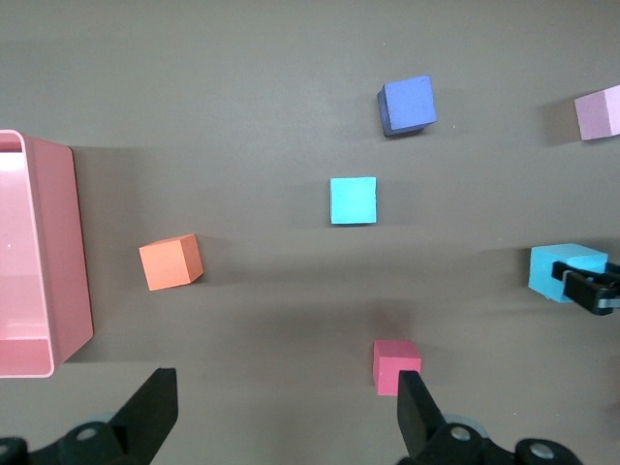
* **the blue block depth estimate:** 497 millimeters
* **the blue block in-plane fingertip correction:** Right: 62 millimeters, up: 81 millimeters
